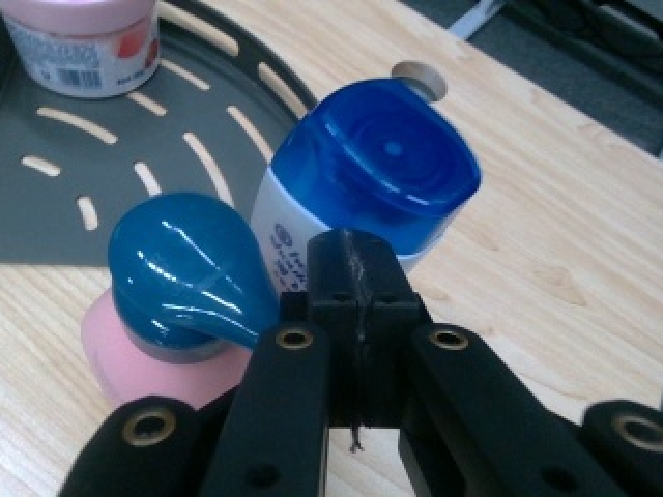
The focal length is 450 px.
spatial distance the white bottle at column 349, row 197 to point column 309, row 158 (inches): 0.6
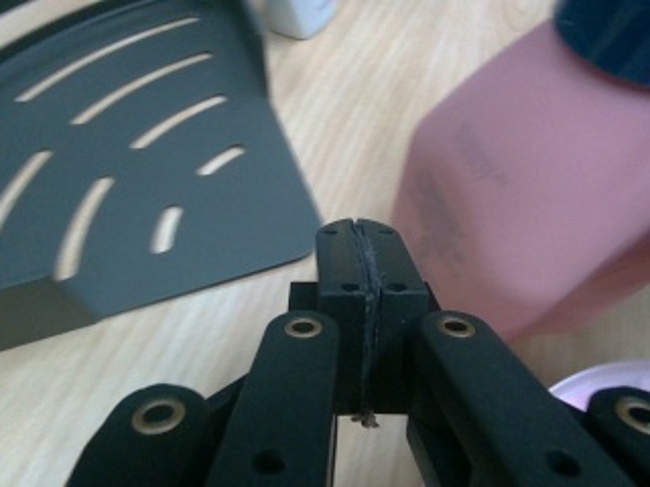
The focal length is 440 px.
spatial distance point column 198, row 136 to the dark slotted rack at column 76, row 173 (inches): 2.4
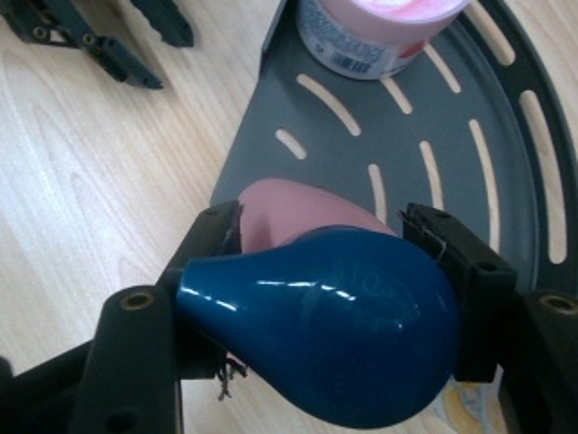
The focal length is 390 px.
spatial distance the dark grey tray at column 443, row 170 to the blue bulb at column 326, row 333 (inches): 8.9
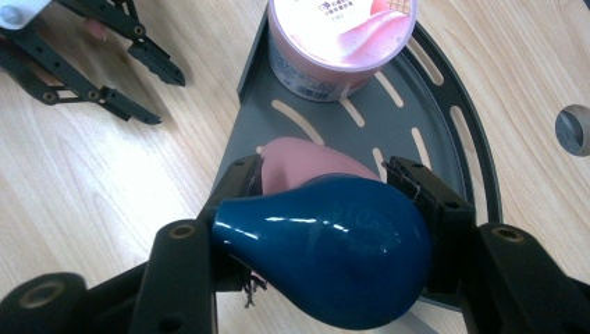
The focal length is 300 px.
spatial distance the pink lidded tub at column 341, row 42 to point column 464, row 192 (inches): 6.7
